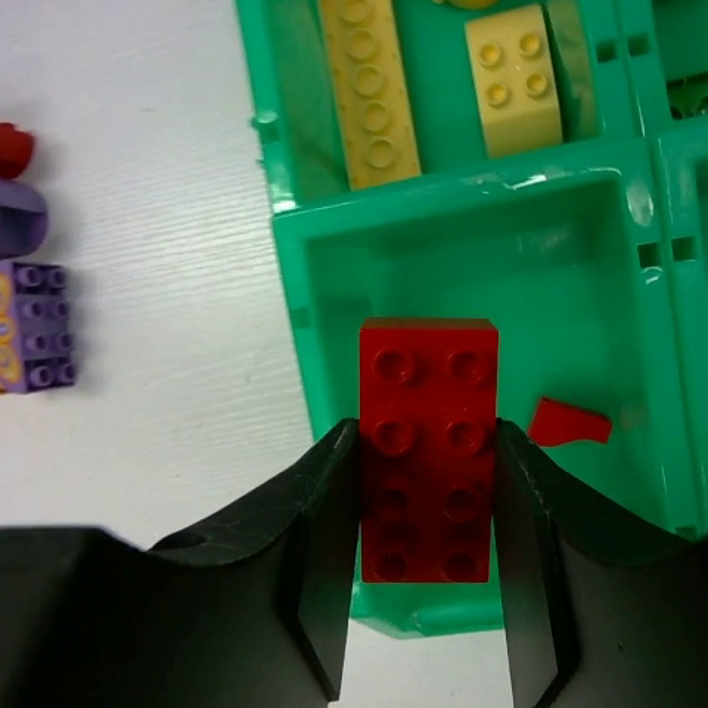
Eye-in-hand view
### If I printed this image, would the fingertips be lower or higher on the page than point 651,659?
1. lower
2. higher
2

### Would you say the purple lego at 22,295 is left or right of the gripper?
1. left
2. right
1

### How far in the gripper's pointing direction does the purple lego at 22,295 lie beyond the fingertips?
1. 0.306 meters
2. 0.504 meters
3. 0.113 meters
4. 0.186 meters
3

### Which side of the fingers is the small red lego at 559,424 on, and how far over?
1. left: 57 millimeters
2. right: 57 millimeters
2

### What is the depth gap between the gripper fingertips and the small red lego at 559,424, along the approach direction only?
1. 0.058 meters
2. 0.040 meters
1

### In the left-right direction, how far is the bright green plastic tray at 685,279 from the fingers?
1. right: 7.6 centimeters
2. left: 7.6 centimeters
1

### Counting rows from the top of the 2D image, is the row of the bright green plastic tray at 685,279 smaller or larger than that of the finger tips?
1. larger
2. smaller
2

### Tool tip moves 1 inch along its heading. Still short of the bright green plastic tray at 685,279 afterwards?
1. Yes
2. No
1

